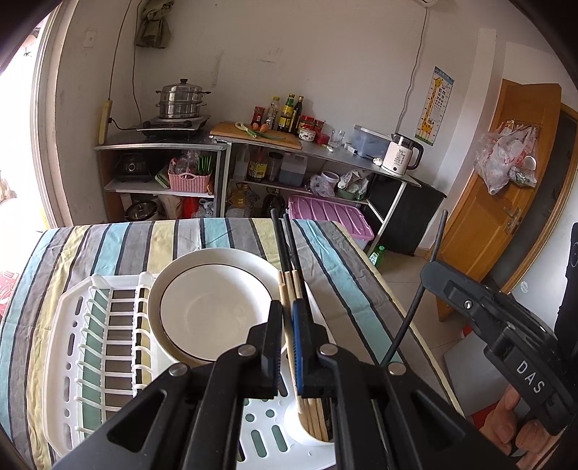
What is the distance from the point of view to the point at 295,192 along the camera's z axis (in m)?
1.474

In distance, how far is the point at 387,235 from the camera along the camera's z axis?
5.664ft

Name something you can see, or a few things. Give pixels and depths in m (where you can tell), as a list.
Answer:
- wooden chopstick (285, 307)
- white plate (213, 311): 0.227 m
- dish rack (72, 362)
- striped cloth (119, 246): 0.316 m

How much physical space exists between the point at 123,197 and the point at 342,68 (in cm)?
161.5

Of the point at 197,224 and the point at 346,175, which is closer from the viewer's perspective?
the point at 197,224

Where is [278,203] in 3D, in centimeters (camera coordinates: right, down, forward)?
(-4.6, -30.4, 148.7)

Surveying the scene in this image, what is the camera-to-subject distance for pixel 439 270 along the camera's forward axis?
0.111 m

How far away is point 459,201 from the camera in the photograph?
149.6 centimetres

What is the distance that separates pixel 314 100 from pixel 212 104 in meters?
0.644

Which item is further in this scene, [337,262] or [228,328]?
[337,262]

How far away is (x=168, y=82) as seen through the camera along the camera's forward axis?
3.146 ft

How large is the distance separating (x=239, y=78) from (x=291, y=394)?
1.489 metres

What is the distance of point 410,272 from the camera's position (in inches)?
65.84

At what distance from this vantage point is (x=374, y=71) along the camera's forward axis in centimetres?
104.6

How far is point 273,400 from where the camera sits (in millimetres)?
203

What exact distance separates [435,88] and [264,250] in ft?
6.113

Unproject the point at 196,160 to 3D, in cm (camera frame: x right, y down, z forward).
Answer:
(-44.0, -43.6, 98.0)

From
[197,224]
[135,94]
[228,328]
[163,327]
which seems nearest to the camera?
[163,327]
